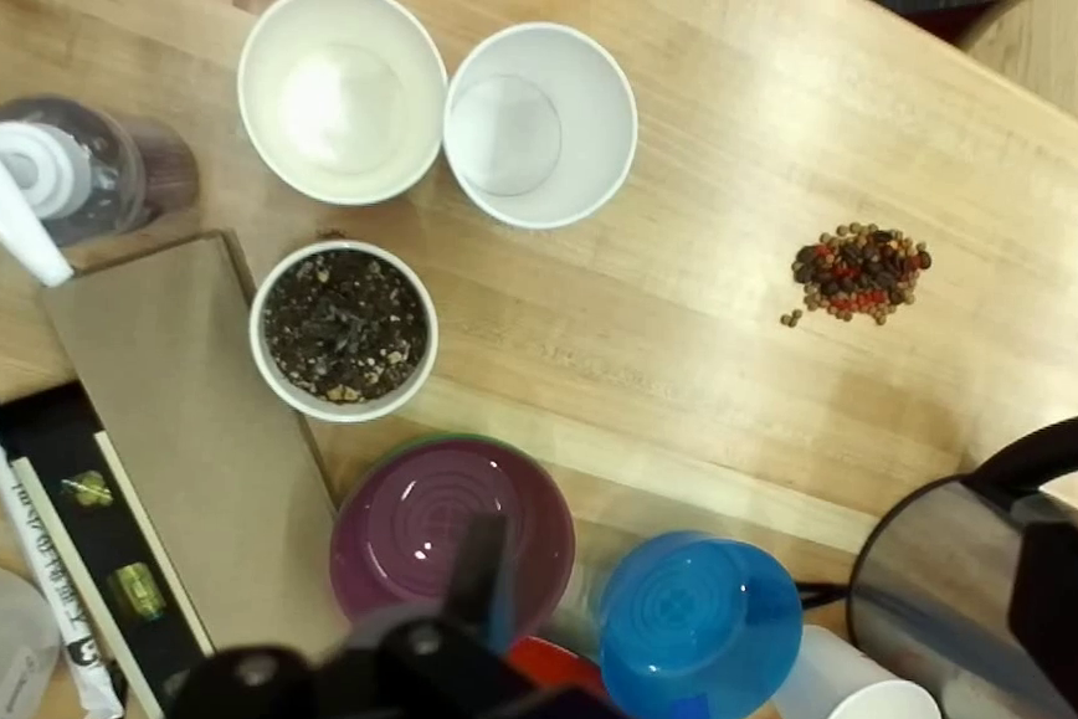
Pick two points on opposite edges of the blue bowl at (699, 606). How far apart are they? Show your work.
Actual size ≈ 11.6 cm
Edges: (601, 634), (800, 634)
Size in the image = 800 - 601 = 199 px
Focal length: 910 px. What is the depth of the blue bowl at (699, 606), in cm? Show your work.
Depth = focal length * actual size / size in the image = 910 * 11.6 / 199 = 53.0 cm
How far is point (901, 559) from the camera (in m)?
0.549
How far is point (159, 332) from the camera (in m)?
0.423
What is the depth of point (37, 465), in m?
0.421
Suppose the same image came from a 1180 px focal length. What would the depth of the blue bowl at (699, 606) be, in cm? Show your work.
Depth = focal length * actual size / size in the image = 1180 * 11.6 / 199 = 68.8 cm
